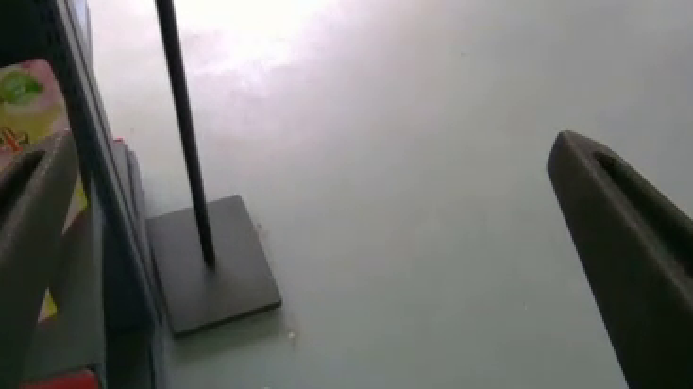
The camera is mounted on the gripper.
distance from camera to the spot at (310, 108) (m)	1.60
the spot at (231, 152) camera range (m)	1.46
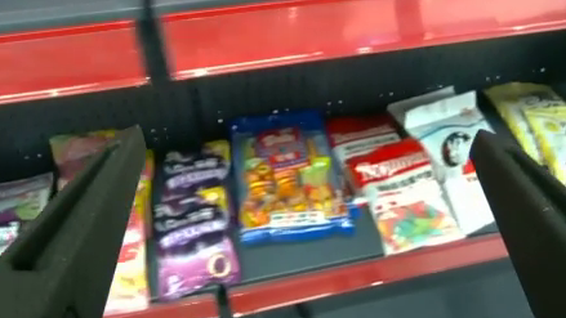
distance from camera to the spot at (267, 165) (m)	0.66
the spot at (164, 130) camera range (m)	0.73
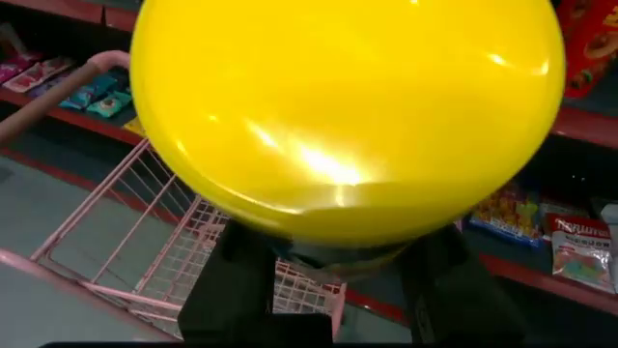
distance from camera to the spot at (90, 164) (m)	1.69
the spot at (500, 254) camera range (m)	0.76
